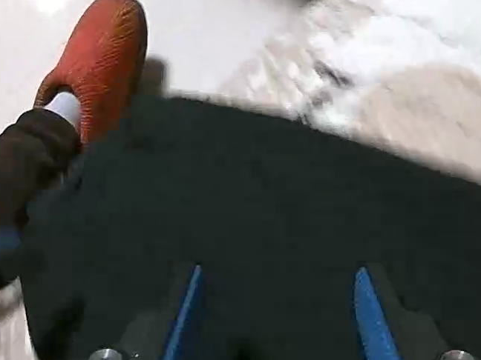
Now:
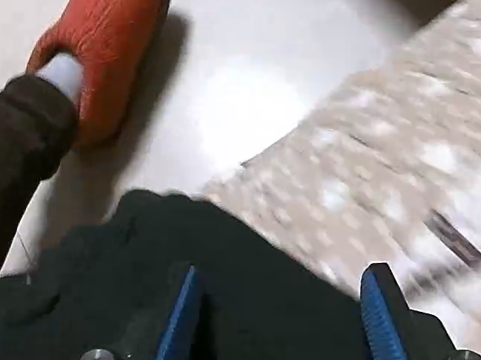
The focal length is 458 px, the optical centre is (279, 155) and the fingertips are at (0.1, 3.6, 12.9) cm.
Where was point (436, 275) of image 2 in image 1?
[324, 95]
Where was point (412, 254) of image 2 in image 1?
[305, 86]
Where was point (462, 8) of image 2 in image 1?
out of view
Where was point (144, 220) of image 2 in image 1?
[138, 124]
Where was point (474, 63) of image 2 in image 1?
out of view
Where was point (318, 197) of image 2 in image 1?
[248, 84]
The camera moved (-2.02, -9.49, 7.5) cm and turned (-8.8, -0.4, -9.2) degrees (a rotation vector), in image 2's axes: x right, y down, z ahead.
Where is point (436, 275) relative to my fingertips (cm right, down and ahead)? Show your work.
Same point in image 1: (324, 95)
Lens distortion: large, but it mostly cancels out here
Corrected for the turn = (324, 95) rotated by (8.8, 0.4, 9.2) degrees = (344, 30)
Parallax in y = 30 - 275 = -245 px
Pixels from centre = 30 - 155 = -125 px
Depth = (focal length * move down - pixels from centre * move ahead) / parallax = (458 * (-9.49) - (-125) * 7.5) / (-245) = (-4346.42 - (-937.5)) / (-245) = -3408.92 / (-245) = 13.9 cm
Right of the camera: about 5.1 cm
Down from the camera: about 3.9 cm
Offset = (right, down, depth) - fingertips = (5.1, 3.9, 13.9) - (0.1, 3.6, 12.9) = (5.0, 0.3, 1.0) cm
Would the fingertips close on that exact spot? maybe
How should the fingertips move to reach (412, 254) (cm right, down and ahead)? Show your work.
Same point in image 1: (305, 86)
Lens distortion: small
Corrected for the turn = (305, 86) rotated by (8.8, 0.4, 9.2) degrees = (326, 18)
Parallax in y = 18 - 254 = -236 px
Pixels from centre = 18 - 155 = -137 px
Depth = (focal length * move down - pixels from centre * move ahead) / parallax = (458 * (-9.49) - (-137) * 7.5) / (-236) = (-4346.42 - (-1027.5)) / (-236) = -3318.92 / (-236) = 14.1 cm
Right of the camera: about 4.3 cm
Down from the camera: about 3.2 cm
Offset = (right, down, depth) - fingertips = (4.3, 3.2, 14.1) - (0.1, 3.6, 12.9) = (4.2, -0.4, 1.2) cm
Would the fingertips close on that exact spot? maybe
